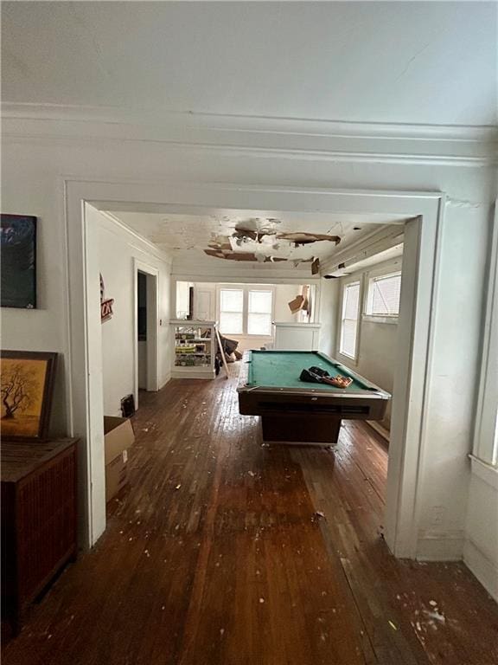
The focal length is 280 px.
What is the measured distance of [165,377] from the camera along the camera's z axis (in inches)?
209

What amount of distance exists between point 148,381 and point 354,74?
15.4 feet

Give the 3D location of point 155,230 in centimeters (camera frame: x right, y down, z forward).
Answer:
(-125, -135, 367)

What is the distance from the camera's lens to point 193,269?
18.7 feet

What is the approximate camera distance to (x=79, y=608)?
4.29 feet

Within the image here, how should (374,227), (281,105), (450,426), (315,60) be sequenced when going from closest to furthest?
(315,60) < (281,105) < (450,426) < (374,227)

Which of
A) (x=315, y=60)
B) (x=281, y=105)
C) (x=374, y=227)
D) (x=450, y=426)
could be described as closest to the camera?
(x=315, y=60)

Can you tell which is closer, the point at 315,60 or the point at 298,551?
the point at 315,60

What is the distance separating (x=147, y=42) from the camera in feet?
3.43

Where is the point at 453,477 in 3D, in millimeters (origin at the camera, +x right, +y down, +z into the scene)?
(1210, 857, 1628)

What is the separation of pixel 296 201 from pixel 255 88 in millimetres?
524

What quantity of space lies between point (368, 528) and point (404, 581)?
35 centimetres

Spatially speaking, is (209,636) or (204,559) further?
(204,559)

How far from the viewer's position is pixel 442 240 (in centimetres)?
151

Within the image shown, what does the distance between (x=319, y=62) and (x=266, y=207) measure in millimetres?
601

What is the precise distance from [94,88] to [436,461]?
2.65 meters

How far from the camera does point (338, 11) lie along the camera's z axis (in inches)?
36.3

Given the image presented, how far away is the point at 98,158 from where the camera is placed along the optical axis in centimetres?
148

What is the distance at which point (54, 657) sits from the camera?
1119 mm

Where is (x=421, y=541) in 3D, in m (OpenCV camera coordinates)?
(1.03, 1.25, 1.64)

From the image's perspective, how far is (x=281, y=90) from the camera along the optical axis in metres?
1.26

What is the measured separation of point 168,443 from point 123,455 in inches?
28.6
